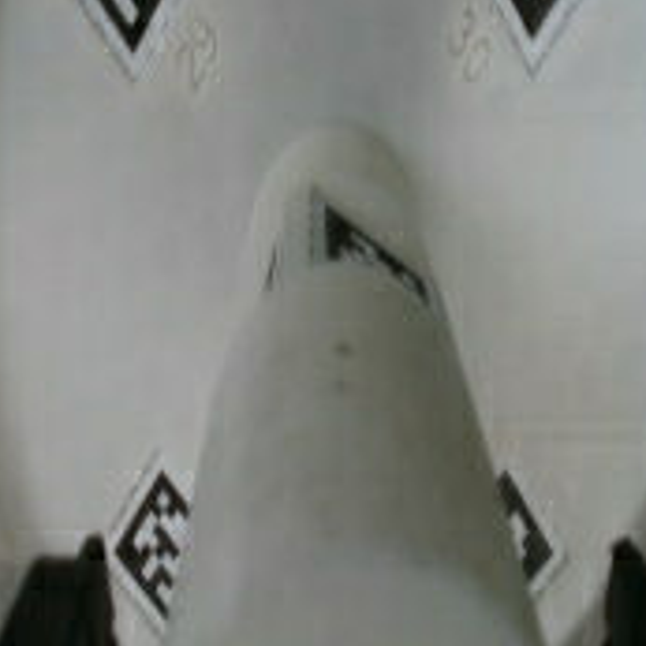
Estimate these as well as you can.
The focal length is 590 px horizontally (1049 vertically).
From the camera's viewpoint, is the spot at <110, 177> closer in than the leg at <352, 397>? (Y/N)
N
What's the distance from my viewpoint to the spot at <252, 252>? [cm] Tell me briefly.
Maybe 13.3 cm.
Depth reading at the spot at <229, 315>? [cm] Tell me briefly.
Close to 14.3 cm.
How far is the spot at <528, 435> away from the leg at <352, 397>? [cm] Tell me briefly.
Close to 10.1 cm.
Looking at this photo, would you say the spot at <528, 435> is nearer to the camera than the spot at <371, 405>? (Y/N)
N
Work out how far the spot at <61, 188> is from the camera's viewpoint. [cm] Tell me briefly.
Maybe 13.6 cm.
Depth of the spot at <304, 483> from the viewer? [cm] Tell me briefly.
5.5 cm.
